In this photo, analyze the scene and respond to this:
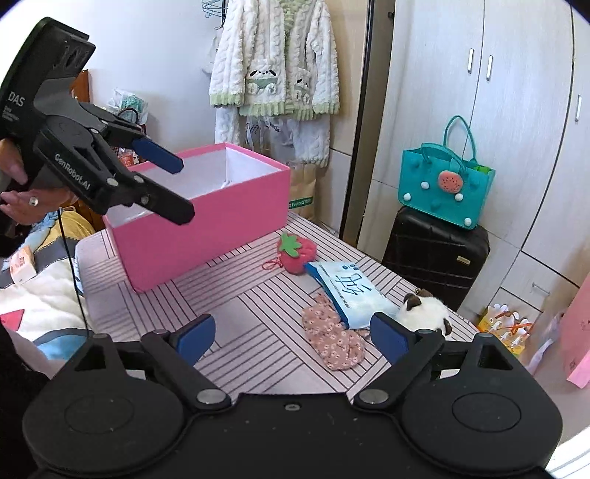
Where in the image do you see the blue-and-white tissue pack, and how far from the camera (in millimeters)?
[350, 295], 316 millimeters

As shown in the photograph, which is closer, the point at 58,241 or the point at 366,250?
the point at 58,241

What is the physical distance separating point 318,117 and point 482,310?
1110 millimetres

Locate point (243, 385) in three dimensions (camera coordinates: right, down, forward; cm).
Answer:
(-4.7, 12.6, 24.4)

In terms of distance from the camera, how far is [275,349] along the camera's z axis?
28.0cm

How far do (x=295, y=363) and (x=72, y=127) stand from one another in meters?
0.289

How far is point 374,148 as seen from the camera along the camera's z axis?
3.571 feet

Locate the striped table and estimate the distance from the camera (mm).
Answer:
(236, 317), 311 mm

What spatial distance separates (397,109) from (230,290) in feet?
2.993

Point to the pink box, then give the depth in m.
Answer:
[207,225], 0.351 m

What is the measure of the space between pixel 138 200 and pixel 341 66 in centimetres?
121.9

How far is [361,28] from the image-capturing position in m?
0.849

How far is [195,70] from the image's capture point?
118.9 cm

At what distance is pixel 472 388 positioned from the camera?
0.055 m

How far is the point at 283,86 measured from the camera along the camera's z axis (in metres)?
0.904

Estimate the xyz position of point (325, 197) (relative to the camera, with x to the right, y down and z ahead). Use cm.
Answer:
(17.7, -30.9, 143.5)

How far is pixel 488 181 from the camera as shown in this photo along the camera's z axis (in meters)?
0.636

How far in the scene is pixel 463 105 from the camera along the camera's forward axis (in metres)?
0.690

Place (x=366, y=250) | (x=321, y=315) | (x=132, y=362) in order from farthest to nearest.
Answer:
(x=366, y=250) > (x=321, y=315) > (x=132, y=362)

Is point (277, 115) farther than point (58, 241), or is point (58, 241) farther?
point (277, 115)
